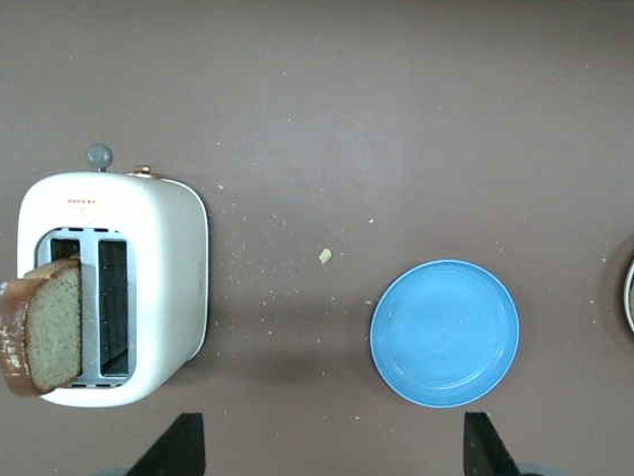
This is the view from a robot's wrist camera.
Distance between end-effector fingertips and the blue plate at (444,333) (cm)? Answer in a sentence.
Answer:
Measured from the fingertips, the blue plate is 44.6 cm away.
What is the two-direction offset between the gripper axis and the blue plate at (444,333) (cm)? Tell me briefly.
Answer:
Go 11.8 cm right and 7.9 cm down.
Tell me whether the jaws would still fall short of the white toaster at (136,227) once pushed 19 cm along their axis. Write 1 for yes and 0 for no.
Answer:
1
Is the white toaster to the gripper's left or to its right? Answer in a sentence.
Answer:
Aligning the TCP with the white toaster requires a shift to the left.
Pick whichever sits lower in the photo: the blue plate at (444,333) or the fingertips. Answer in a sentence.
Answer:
The fingertips are lower in the photo.
